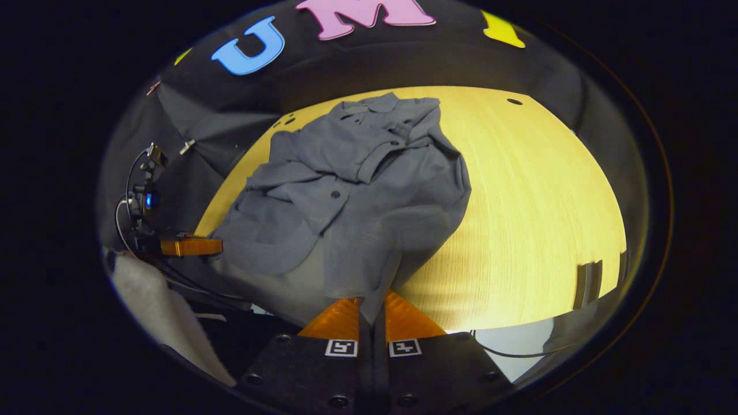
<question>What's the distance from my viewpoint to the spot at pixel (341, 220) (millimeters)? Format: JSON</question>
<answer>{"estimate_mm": 251}</answer>
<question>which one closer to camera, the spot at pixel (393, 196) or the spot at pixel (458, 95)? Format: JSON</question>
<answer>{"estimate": "spot at pixel (393, 196)"}</answer>
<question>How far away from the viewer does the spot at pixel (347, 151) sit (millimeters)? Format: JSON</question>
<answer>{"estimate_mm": 306}</answer>
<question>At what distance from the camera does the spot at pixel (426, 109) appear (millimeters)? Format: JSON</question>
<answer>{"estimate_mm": 366}</answer>
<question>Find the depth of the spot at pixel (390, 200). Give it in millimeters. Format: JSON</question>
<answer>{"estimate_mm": 242}</answer>
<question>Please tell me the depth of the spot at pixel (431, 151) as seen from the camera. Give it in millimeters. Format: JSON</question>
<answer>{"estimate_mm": 284}</answer>
